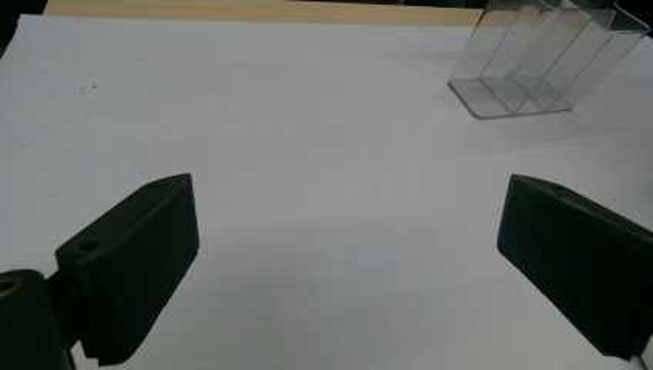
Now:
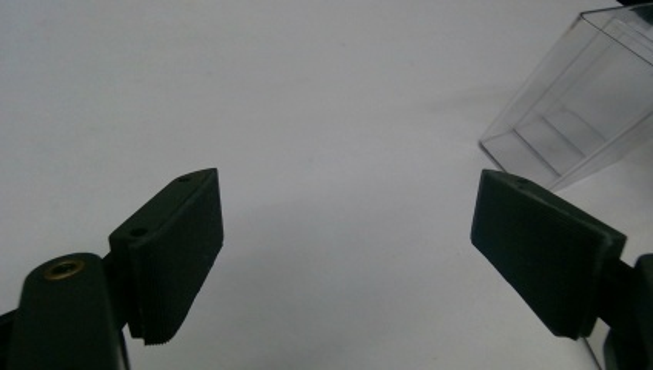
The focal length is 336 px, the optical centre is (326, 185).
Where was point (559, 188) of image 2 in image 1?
hidden
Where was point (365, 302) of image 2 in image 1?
[433, 335]
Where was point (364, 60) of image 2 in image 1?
[420, 102]
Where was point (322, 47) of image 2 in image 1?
[382, 88]
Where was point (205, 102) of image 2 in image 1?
[280, 135]
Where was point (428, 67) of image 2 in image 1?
[481, 110]
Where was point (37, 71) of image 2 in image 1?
[139, 102]
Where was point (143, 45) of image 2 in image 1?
[225, 81]
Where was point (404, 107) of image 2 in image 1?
[460, 147]
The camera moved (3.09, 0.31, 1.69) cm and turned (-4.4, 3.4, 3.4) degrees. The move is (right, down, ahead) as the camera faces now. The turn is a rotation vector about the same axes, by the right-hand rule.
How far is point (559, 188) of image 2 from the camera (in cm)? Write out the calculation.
Match in image 1: hidden, so can't triangulate
Depth by eye ≈ 24.3 cm
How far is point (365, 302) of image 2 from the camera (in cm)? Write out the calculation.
Match in image 1: (433, 335)
Lens distortion: small
Without the rotation = (433, 335) rotated by (4.4, -3.4, -3.4) degrees = (416, 297)
Disparity in x = 416 - 365 = 51 px
Pixels from centre = 416 - 326 = 90 px
Depth = (focal length · move right - pixels from centre · move ahead) / disparity = (336 · 3.09 - 90 · 1.69) / 51 = (1038.24 - 152.1) / 51 = 886.14 / 51 = 17.4 cm
